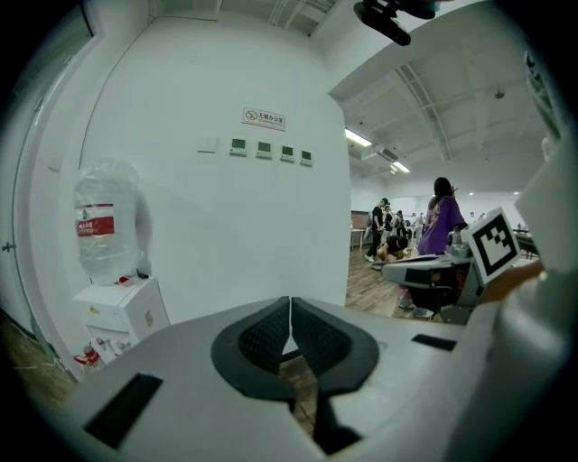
the point at (347, 300) observed depth (centimetres): 170.1
range delta the point at (332, 189) minus the point at (269, 283) (centimetres): 16.7
deeper of the point at (203, 160) and the point at (397, 303): point at (397, 303)
